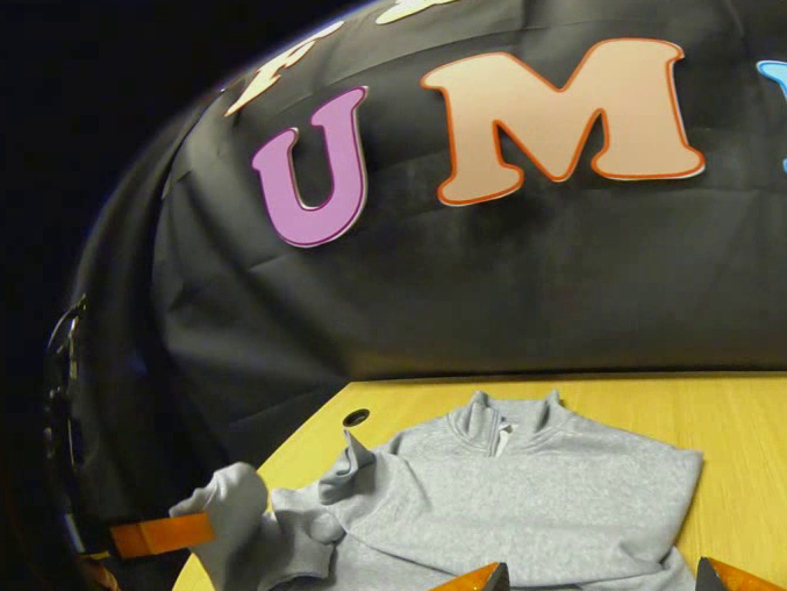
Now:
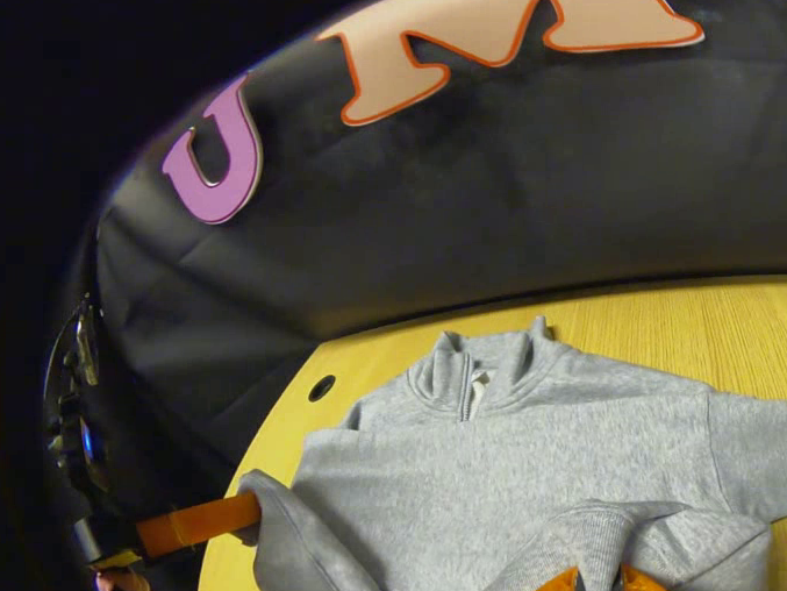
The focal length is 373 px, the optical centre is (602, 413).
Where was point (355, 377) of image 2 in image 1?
[390, 413]
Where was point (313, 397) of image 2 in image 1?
[347, 423]
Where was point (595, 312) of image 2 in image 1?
[593, 391]
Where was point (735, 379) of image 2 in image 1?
[690, 442]
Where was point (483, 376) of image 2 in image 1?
[508, 427]
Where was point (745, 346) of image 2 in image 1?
[700, 420]
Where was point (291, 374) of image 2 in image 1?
[320, 401]
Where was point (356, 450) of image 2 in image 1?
[396, 468]
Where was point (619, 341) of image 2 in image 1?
[609, 412]
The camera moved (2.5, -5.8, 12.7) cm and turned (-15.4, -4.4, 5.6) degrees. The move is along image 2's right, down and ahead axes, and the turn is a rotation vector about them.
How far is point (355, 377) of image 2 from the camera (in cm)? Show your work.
In image 1: (390, 413)
Lens distortion: too large to triangulate
Depth by eye: about 43.0 cm
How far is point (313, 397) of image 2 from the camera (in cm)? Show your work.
In image 1: (347, 423)
Lens distortion: too large to triangulate
Depth by eye: about 43.1 cm
